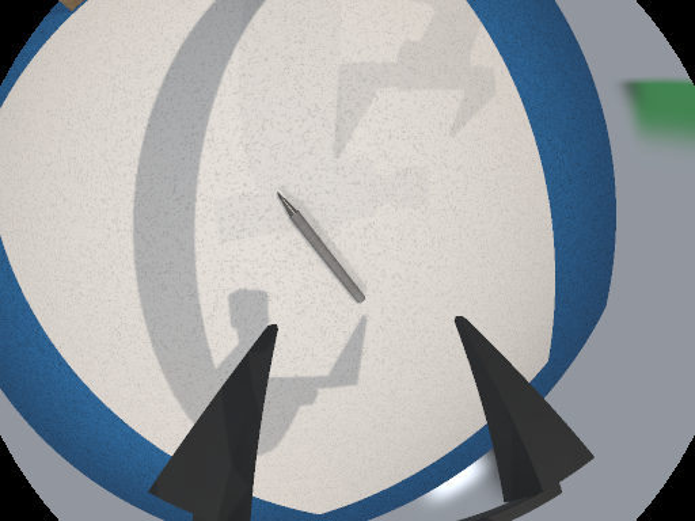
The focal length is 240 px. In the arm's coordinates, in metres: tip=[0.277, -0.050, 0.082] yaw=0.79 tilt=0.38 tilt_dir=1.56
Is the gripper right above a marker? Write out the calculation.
Marker: at (322, 250)
Going straight down, the gripper lands at: (325, 266)
Gap right in the image ≈ -0.004 m
Gap up in the image ≈ 0.020 m
Image right, in the arm's axes = (cos(yaw), sin(yaw)) = (cos(0.79), sin(0.79)) = (0.704, 0.710)
Image up, in the arm's axes = (-sin(yaw), cos(yaw)) = (-0.710, 0.704)
Move = gap right × image right + gap up × image up = -0.004 × (0.704, 0.710) + 0.020 × (-0.710, 0.704) = (-0.017, 0.011) m
Goal = tip + move = (0.277, -0.050) + (-0.017, 0.011) = (0.260, -0.039) m
Length of the move = √((-0.017)² + 0.011²) = 0.02025 m
Lined up (within 0.02 m)? 0.02025 ≥ 0.02, so no
